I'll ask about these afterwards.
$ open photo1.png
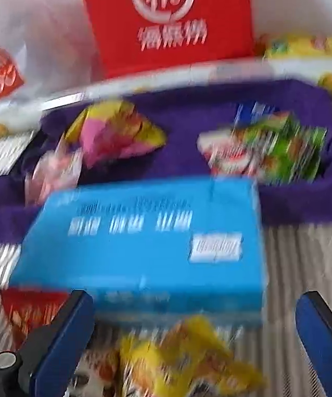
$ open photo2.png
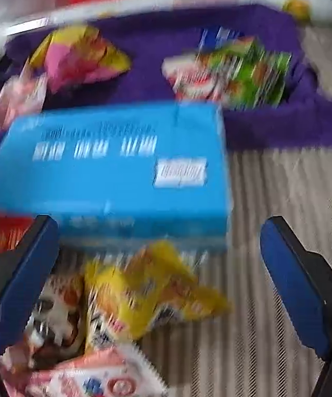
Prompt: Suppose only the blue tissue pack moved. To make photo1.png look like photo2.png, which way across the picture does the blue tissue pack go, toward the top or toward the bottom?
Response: toward the top

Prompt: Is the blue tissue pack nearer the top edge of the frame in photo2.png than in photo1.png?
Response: yes

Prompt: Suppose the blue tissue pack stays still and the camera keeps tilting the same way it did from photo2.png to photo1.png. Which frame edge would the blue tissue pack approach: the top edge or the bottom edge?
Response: the bottom edge

